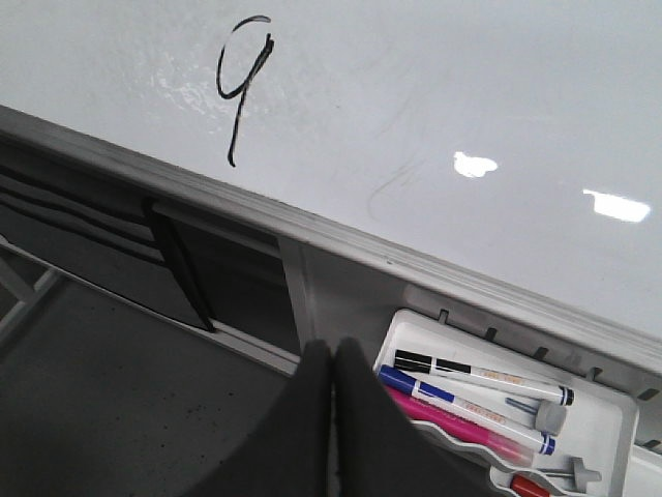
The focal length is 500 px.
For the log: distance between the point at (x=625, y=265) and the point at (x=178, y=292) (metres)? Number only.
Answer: 0.513
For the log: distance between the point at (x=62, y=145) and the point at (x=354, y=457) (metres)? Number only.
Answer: 0.379
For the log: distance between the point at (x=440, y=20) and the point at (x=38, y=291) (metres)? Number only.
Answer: 1.202
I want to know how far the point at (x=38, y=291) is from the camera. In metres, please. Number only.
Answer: 1.188
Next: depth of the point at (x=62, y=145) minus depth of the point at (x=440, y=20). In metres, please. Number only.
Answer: 0.105
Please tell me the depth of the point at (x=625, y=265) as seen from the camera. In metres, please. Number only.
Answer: 0.269
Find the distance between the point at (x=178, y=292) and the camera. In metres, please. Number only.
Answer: 0.640
